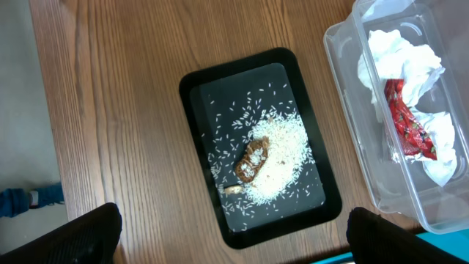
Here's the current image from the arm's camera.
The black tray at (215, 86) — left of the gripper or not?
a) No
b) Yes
b)
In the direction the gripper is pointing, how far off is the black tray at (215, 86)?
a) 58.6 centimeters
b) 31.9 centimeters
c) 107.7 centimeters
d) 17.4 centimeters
b)
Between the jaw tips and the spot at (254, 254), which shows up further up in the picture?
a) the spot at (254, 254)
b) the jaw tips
b)
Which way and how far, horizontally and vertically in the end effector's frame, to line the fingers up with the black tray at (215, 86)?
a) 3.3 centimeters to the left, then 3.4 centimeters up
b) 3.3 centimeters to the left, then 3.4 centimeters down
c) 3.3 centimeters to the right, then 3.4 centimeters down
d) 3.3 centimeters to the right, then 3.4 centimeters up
b)
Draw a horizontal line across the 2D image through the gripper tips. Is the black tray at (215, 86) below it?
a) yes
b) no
b)
